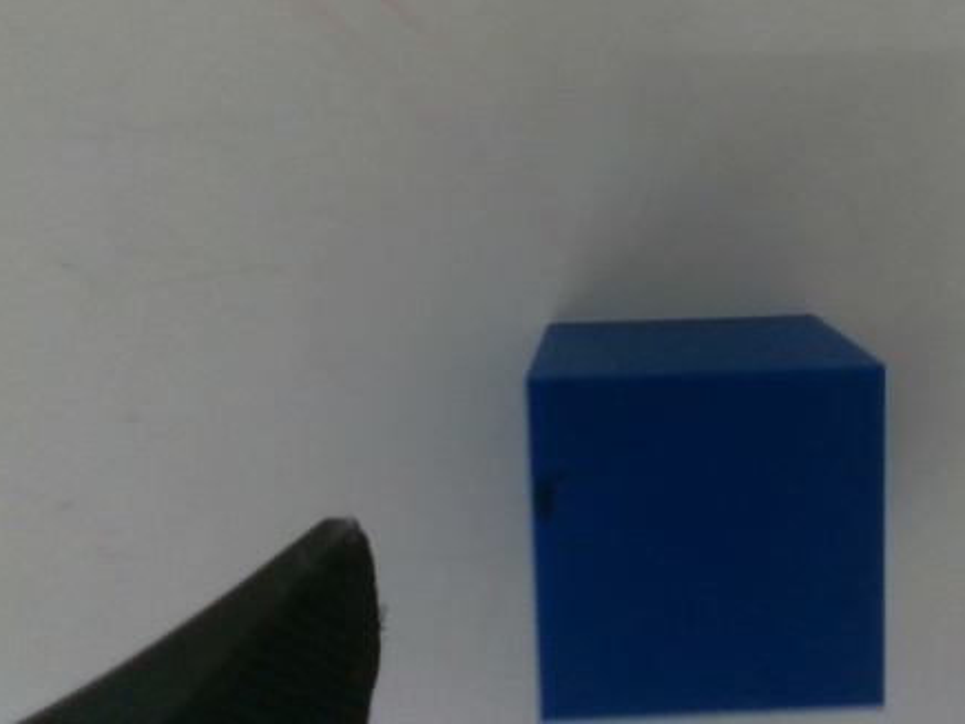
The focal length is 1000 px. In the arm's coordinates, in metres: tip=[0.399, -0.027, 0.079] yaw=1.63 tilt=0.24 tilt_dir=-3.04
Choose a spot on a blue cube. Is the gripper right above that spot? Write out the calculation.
Blue cube: pixel (709, 417)
Where the gripper would land: (678, 528)
Error right in the picture ≈ 0.004 m
Error up in the picture ≈ 0.016 m
Picture right, in the arm's axes = (cos(yaw), sin(yaw)) = (cos(1.63), sin(1.63)) = (-0.059, 0.998)
Picture up, in the arm's axes = (-sin(yaw), cos(yaw)) = (-0.998, -0.059)
Move = error right × picture right + error up × picture up = 0.004 × (-0.059, 0.998) + 0.016 × (-0.998, -0.059) = (-0.016, 0.003) m
New position = tip + move = (0.399, -0.027) + (-0.016, 0.003) = (0.383, -0.024) m
Length of the move = √((-0.016)² + 0.003²) = 0.016 m
Lined up (within 0.02 m)? 0.016 < 0.02, so yes
